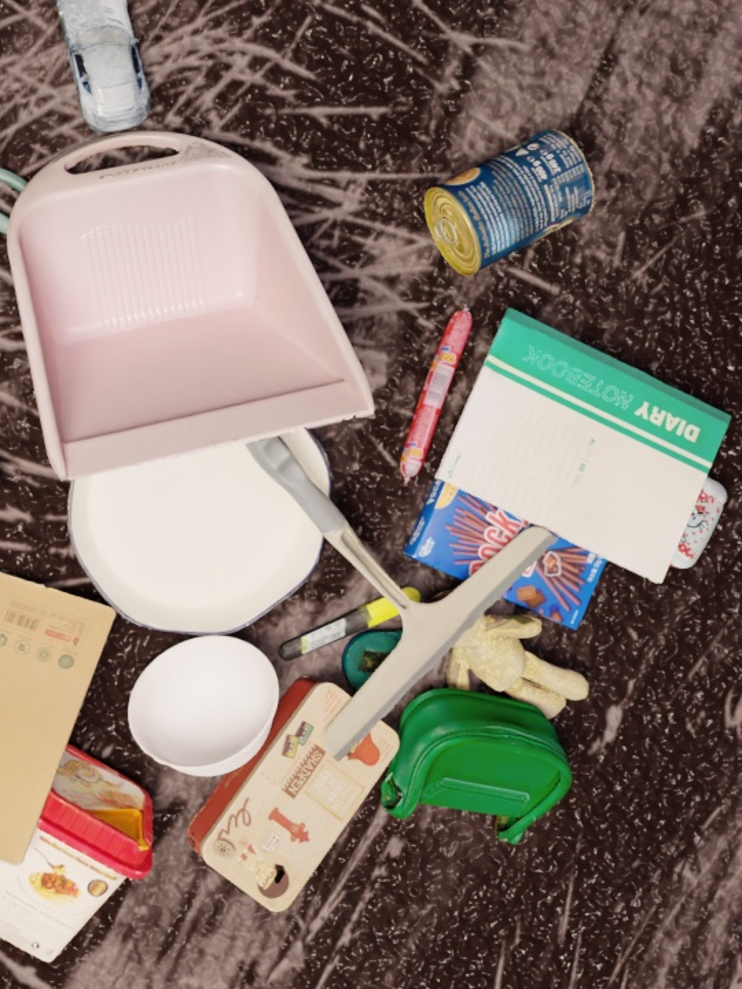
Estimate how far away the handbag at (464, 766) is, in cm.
100.9
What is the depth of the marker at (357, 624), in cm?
102.3
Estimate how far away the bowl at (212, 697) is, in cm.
97.7
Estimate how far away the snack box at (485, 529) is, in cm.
103.3
